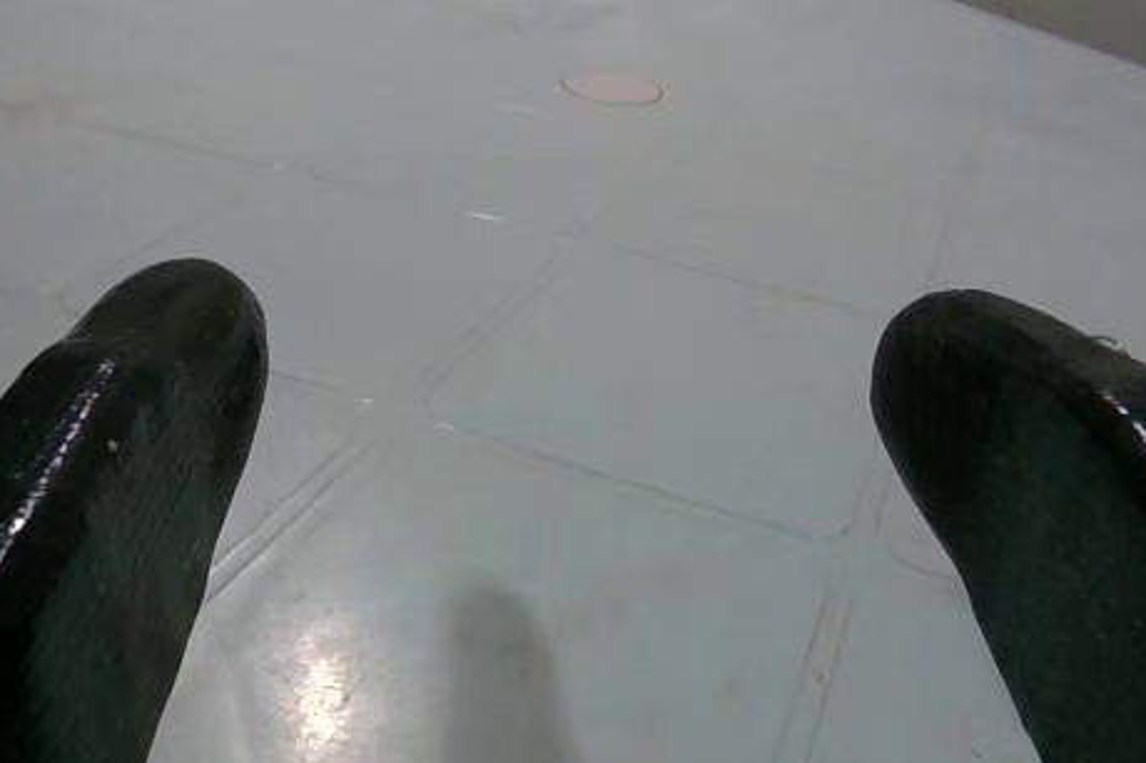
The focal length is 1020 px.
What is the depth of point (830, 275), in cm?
34.1
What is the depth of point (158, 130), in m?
0.400
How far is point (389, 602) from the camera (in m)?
0.201
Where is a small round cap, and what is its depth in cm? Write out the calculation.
Position in the image: (611, 86)
Endpoints: (564, 82), (663, 94)
Size in the image = √((663 - 564)² + (94 - 82)²) = 100 px
Actual size ≈ 4.9 cm
Distance from the camera = focal length × actual size / size in the image = 1020 × 4.9 / 100 = 50.0 cm
